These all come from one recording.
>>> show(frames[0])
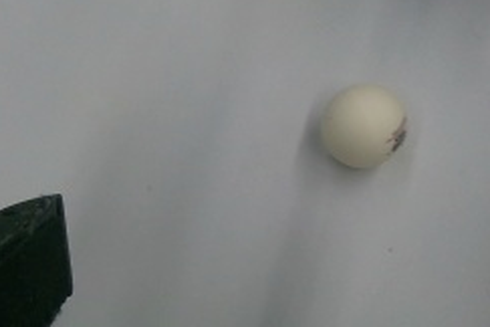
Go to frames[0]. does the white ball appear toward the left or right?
Right
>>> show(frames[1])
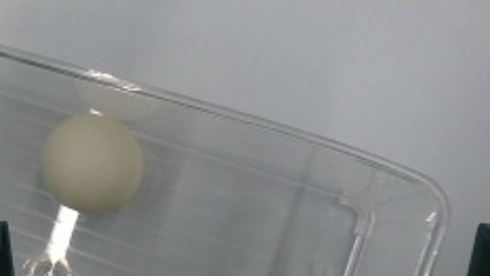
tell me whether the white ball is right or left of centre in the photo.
Left
